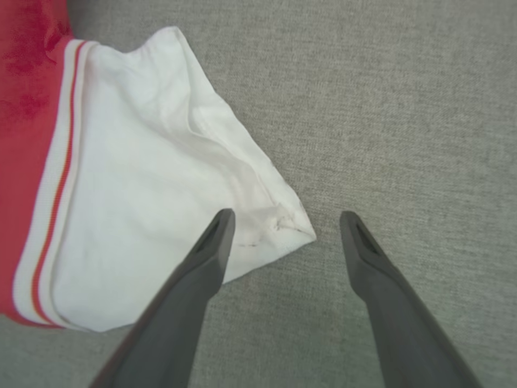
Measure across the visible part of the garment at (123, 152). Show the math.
Physical size ≈ 13.2 cm
Opposite edges: (123, 54), (123, 324)
Apparent size = 324 - 54 = 270 px
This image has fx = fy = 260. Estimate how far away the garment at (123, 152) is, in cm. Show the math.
Distance = focal length * physical size / apparent size = 260 * 13.2 / 270 = 12.7 cm
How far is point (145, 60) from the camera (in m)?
0.129
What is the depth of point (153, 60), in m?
0.128
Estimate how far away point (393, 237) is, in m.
0.113
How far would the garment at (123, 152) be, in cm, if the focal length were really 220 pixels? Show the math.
Distance = focal length * physical size / apparent size = 220 * 13.2 / 270 = 10.8 cm
